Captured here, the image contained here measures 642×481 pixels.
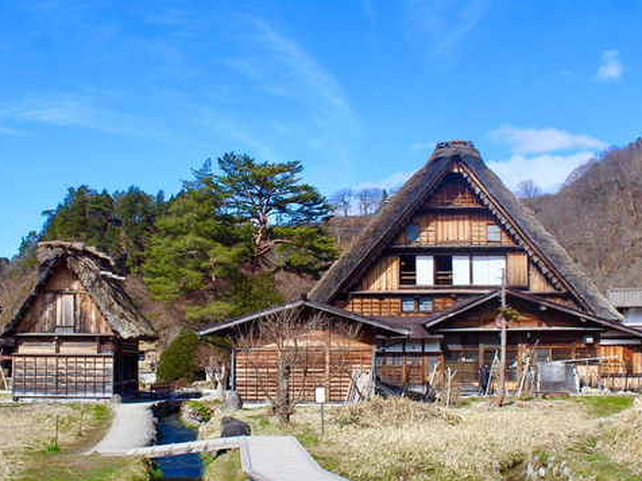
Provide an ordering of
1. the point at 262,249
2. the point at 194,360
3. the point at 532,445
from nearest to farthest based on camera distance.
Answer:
the point at 532,445
the point at 194,360
the point at 262,249

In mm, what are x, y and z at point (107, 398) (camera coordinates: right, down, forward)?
(-9802, 7236, 33524)

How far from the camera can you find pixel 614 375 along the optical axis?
33142mm

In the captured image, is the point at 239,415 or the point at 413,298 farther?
the point at 413,298

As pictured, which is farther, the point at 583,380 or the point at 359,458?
the point at 583,380

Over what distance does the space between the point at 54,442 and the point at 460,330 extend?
18850 millimetres

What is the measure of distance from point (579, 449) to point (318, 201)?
3707cm

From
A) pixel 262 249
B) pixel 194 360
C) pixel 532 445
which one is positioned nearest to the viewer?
pixel 532 445

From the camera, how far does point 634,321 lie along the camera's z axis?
57996mm

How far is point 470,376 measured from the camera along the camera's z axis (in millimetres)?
32743

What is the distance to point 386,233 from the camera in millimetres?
34158

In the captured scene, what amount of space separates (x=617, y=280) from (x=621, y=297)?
66.6 ft

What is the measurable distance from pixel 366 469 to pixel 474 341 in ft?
62.8

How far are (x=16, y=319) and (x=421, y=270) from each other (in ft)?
61.6

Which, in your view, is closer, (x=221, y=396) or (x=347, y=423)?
(x=347, y=423)

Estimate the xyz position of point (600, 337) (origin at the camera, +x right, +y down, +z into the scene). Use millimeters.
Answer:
(12838, 4499, 35167)

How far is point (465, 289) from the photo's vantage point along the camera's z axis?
35427 millimetres

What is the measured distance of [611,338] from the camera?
35.8m

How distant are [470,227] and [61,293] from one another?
1933 centimetres

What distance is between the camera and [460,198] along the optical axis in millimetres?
36329

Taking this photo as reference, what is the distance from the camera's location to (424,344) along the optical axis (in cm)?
3203

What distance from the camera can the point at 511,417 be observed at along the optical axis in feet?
66.6

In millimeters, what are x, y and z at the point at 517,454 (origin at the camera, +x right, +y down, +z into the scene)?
(4038, 4431, 15532)
